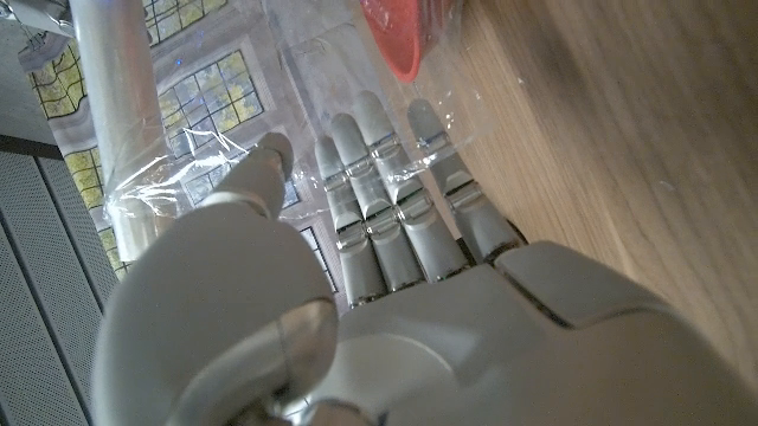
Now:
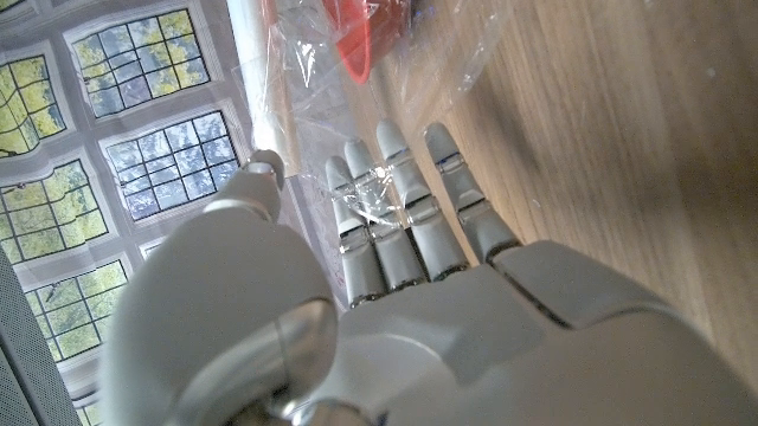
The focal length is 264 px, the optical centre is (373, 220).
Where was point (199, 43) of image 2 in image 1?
[252, 78]
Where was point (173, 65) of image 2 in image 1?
[232, 103]
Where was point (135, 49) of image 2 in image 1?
[202, 94]
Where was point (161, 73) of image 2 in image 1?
[223, 112]
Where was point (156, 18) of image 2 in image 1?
[216, 63]
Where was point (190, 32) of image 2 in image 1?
[244, 70]
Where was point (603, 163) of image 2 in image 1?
out of view
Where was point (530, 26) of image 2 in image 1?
out of view
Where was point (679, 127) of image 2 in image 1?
out of view
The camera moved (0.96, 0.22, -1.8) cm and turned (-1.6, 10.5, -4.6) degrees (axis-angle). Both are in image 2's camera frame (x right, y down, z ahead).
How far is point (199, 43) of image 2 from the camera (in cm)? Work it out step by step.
In image 1: (252, 78)
Lens distortion: small, but non-square pixels can throw off triangulation
Depth ≈ 61.4 cm
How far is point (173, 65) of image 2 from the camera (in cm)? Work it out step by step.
In image 1: (232, 103)
Lens distortion: small, but non-square pixels can throw off triangulation
Depth ≈ 60.8 cm
